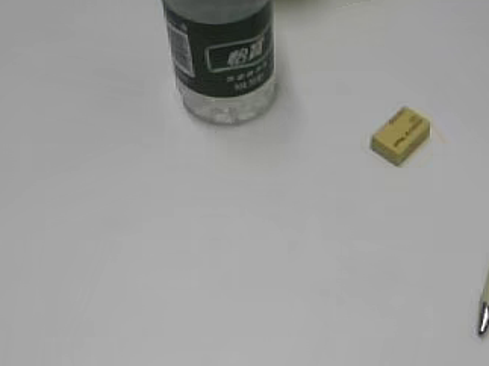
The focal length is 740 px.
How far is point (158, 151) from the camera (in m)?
0.43
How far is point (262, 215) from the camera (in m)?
0.41
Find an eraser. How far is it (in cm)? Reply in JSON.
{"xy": [400, 135], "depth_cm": 43.1}
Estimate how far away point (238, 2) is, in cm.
37.5
